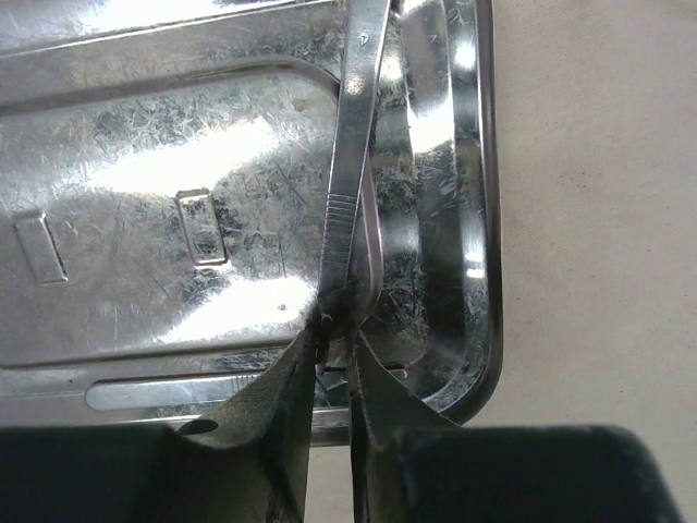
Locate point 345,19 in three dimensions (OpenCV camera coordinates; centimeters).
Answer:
(-0.3, -6.7, 11.5)

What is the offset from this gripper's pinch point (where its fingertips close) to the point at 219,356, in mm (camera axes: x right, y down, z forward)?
(-40, 8, 3)

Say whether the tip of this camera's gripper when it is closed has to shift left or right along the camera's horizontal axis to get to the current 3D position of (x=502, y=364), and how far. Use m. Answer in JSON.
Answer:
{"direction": "right", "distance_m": 0.058}

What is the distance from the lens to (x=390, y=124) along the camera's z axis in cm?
12.3

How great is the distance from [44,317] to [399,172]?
136mm

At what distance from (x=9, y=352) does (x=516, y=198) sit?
0.188m

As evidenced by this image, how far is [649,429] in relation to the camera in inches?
5.86

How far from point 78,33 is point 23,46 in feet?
0.059

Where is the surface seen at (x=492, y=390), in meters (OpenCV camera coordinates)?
(0.047, 0.043, 0.145)

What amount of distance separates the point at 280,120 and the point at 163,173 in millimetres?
41

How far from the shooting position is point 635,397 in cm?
14.5

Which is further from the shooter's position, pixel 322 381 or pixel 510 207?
pixel 322 381

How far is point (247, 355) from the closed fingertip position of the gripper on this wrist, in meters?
0.031

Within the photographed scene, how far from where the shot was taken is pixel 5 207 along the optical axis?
5.50 inches

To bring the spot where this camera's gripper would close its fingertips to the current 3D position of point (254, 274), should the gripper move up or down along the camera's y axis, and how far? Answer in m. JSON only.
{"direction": "up", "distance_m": 0.021}

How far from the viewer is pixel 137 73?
124 millimetres

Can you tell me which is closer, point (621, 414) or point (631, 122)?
point (631, 122)

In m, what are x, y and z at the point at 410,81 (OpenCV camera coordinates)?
(0.015, -0.052, 0.119)

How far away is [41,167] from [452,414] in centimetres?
15.8

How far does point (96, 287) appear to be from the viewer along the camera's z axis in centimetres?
14.6

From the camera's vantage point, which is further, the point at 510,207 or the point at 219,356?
the point at 219,356

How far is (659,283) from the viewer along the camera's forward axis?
0.132 meters

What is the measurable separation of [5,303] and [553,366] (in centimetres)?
19.4

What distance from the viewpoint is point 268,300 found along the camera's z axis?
143 mm

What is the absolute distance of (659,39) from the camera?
112mm
